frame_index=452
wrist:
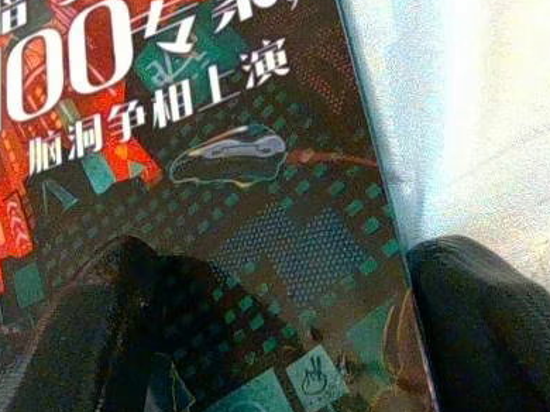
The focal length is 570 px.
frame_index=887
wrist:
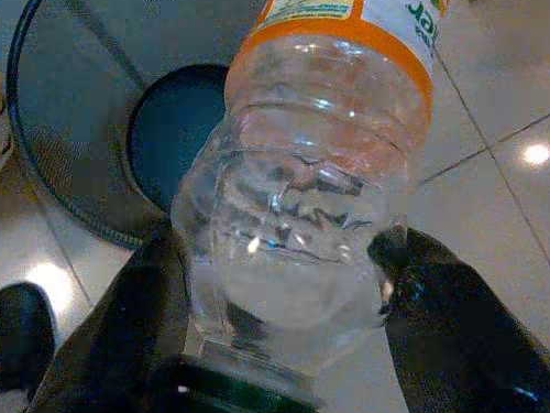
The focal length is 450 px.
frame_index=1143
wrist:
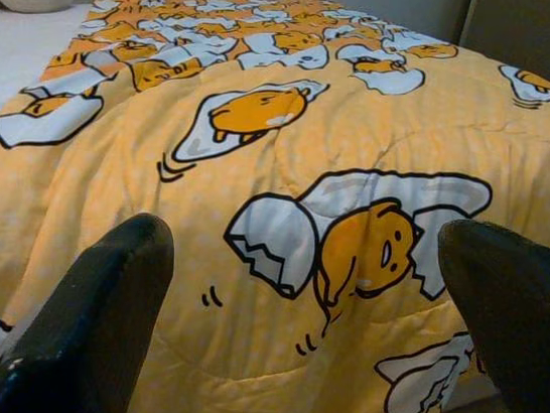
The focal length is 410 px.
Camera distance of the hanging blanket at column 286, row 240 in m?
0.434
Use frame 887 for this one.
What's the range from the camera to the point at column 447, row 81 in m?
0.677
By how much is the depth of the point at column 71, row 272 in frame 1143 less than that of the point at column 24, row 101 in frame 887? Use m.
0.245
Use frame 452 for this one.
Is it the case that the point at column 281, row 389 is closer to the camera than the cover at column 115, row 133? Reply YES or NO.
YES
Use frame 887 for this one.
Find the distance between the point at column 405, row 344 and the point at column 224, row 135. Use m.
0.061
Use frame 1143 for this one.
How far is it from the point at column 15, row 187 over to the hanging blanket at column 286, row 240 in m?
0.274
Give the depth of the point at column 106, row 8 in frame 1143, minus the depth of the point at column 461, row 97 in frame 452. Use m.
1.046
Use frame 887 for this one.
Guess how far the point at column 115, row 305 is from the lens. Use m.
0.069
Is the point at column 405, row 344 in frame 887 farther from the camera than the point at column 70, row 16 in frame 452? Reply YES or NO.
NO
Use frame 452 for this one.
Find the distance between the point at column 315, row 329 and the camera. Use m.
0.095
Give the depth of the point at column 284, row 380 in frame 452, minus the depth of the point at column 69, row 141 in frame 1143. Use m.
-0.357
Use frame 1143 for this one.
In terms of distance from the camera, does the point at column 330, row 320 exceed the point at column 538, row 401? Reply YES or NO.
YES
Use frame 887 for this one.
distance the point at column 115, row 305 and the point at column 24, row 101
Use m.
0.307
